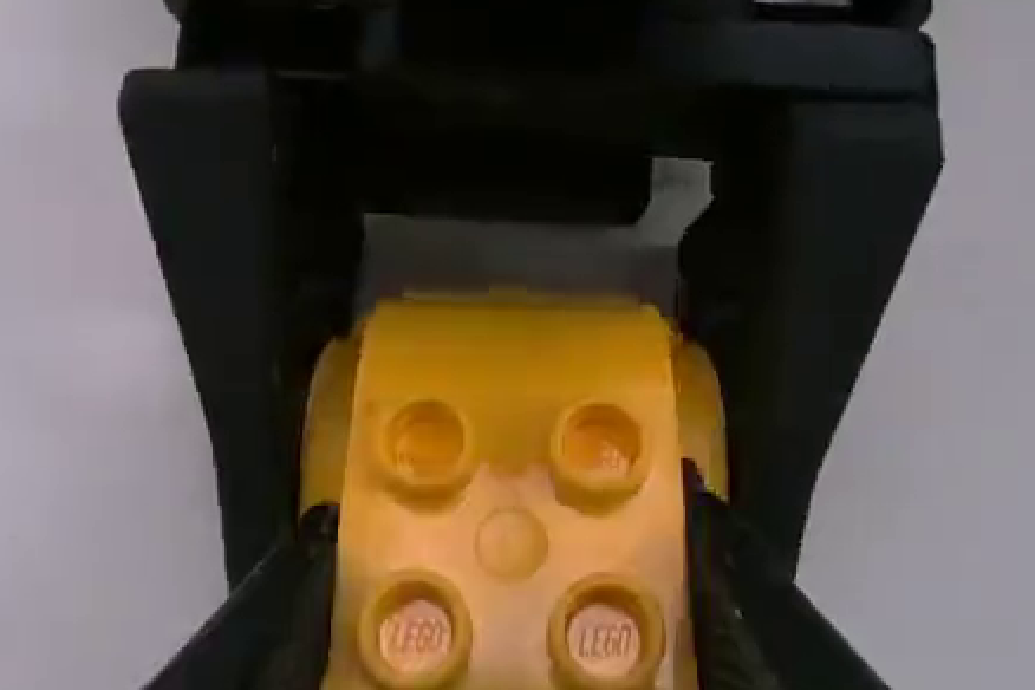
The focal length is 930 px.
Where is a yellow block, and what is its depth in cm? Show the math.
Location: (506, 485)
Edge pixels: (341, 532), (681, 532)
Apparent span = 681 - 341 = 340 px
Physical span ≈ 3.2 cm
Depth = focal length × physical span / apparent span = 930 × 3.2 / 340 = 8.8 cm
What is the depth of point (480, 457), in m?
0.089
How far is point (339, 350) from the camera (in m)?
0.114
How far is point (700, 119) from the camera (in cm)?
11.0
